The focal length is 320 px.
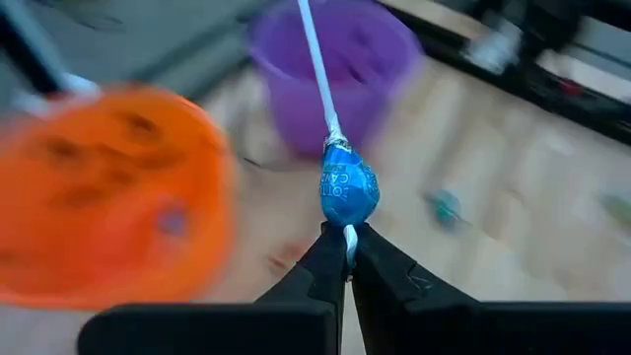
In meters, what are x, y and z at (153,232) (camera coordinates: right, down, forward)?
(-0.174, 0.054, 0.334)

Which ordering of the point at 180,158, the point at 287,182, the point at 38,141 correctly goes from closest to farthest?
the point at 38,141 → the point at 180,158 → the point at 287,182

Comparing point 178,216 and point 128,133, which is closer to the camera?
point 128,133

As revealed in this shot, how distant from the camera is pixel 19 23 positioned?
46.67 inches

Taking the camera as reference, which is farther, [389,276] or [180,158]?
[180,158]

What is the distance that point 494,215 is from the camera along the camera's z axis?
1.289 feet

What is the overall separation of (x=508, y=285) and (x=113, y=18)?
2.411 m

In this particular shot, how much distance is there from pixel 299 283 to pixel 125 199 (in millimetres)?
341

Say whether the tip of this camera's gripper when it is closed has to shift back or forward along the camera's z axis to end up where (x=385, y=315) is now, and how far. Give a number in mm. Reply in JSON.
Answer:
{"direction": "back", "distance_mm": 43}

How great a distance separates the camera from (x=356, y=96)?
0.298m

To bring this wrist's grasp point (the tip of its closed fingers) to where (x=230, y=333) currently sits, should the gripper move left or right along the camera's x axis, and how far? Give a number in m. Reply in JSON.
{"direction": "left", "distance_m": 0.020}

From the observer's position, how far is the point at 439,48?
556 mm

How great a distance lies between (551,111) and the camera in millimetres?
508

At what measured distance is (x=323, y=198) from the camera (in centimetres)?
10.2

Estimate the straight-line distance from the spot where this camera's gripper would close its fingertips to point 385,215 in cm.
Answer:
28.0

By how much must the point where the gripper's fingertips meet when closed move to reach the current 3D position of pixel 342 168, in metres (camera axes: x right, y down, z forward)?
(-0.002, -0.023, -0.008)

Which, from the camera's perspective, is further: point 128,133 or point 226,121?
point 226,121

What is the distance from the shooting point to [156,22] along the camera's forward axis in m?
1.941

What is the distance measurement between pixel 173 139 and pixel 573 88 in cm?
60.1

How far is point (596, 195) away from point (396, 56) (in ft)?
1.078

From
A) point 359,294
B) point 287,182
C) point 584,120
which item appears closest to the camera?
point 359,294

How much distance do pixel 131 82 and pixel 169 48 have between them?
321 mm

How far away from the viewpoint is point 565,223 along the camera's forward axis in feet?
1.298

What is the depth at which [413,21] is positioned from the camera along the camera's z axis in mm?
596

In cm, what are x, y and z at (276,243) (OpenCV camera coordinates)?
(-4.6, 6.8, 34.9)

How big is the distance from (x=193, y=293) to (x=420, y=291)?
0.278m

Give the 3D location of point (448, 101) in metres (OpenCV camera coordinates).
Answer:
(0.204, -0.125, 0.501)
